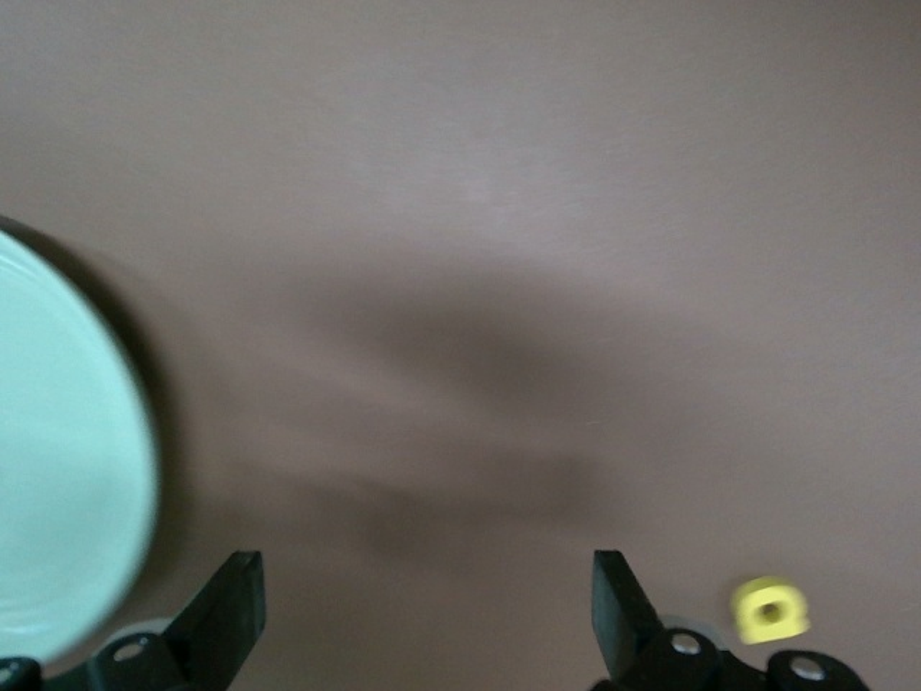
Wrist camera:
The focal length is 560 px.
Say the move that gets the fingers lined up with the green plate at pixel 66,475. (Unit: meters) 0.157 meters left; 0.004 meters up
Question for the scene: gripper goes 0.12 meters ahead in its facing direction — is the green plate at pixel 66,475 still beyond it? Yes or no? no
